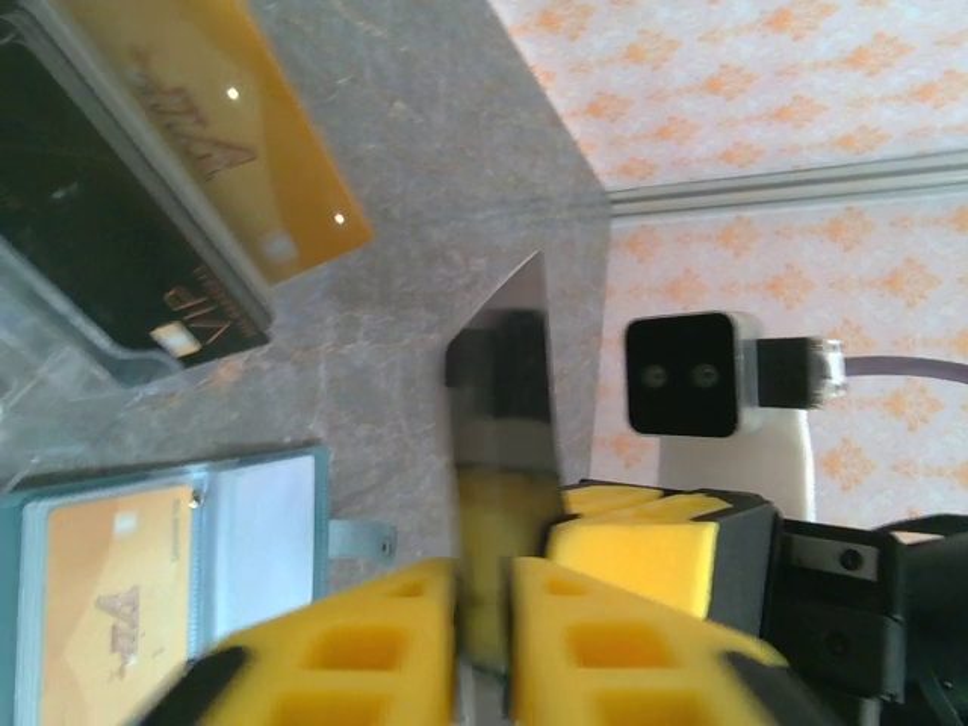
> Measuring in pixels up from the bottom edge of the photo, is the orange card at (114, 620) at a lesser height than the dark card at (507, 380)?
yes
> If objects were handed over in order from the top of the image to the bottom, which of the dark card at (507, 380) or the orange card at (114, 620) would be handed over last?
the orange card
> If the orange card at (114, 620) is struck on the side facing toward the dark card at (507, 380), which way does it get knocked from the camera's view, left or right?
left
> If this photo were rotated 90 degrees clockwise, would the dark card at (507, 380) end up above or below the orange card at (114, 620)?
below
